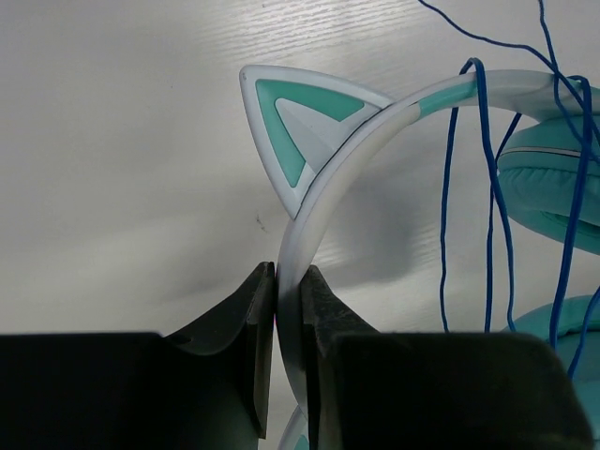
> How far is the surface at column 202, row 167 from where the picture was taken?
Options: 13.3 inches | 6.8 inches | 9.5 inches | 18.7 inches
9.5 inches
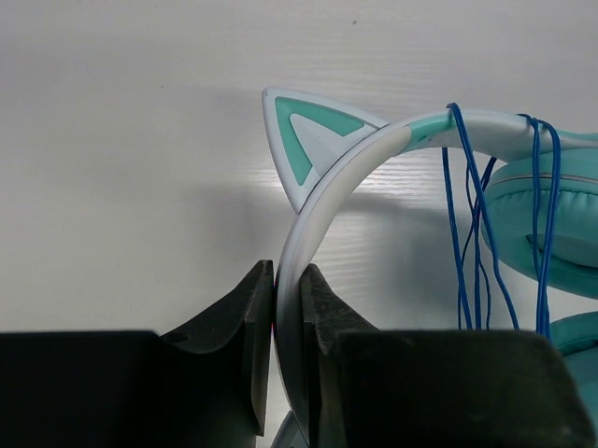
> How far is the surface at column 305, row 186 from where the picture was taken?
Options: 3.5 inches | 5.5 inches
5.5 inches
